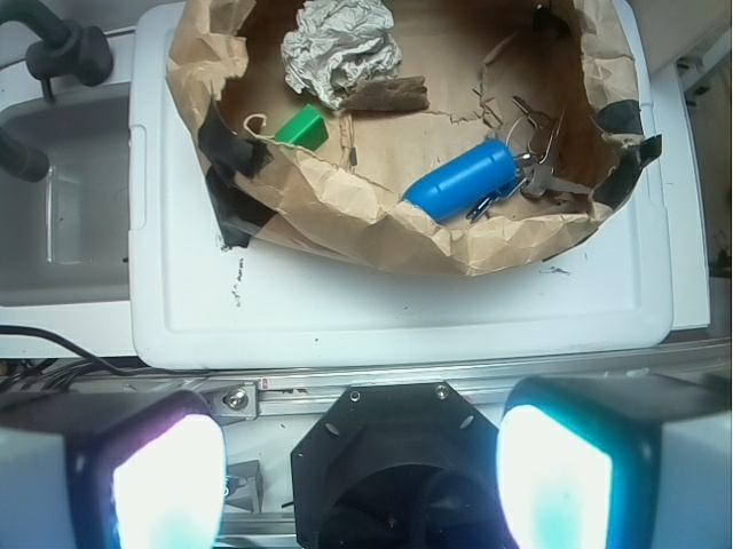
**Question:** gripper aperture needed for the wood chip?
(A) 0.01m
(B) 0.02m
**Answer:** (B) 0.02m

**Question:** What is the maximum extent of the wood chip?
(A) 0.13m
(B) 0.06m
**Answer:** (B) 0.06m

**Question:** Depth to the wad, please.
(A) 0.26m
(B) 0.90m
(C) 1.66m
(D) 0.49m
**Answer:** (A) 0.26m

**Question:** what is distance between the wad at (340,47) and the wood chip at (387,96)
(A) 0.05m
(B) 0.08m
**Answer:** (A) 0.05m

